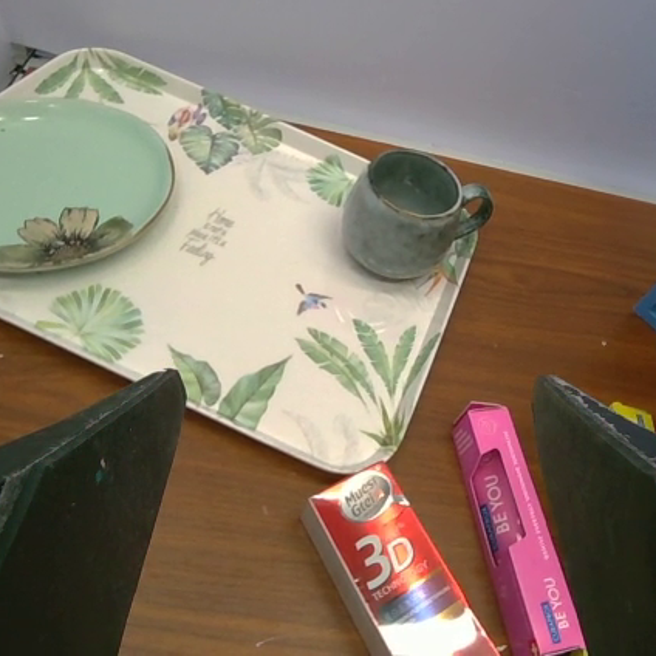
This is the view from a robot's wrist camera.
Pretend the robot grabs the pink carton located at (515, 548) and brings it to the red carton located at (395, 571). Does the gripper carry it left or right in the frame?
left
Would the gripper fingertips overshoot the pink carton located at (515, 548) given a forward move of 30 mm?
no
